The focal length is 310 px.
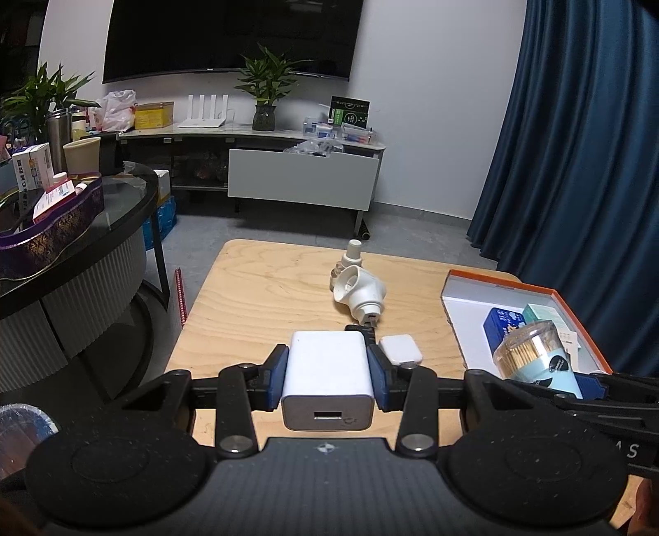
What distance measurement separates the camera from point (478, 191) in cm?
171.1

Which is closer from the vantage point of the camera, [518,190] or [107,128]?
[107,128]

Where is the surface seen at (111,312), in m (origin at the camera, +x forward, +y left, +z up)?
(0.479, 0.411, -0.056)

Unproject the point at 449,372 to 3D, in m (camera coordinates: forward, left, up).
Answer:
(0.332, -0.143, -0.106)

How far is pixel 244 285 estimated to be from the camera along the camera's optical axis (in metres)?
0.416

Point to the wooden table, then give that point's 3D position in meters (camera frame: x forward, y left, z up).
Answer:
(264, 305), at (0.386, 0.081, -0.028)

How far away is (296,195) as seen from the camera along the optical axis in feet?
4.028

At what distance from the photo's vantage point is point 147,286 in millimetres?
883

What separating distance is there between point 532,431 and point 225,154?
143.2cm

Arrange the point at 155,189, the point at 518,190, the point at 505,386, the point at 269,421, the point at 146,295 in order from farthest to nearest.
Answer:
the point at 518,190, the point at 146,295, the point at 155,189, the point at 269,421, the point at 505,386

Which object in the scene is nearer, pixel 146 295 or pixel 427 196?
pixel 146 295

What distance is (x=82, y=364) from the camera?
440mm

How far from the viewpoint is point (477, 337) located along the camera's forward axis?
38.7 centimetres

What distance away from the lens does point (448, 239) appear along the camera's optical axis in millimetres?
1682

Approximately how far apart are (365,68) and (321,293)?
1446mm

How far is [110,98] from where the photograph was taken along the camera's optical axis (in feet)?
3.282

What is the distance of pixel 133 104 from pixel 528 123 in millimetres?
1977

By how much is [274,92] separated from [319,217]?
2.258ft

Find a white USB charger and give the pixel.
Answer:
(328, 372)
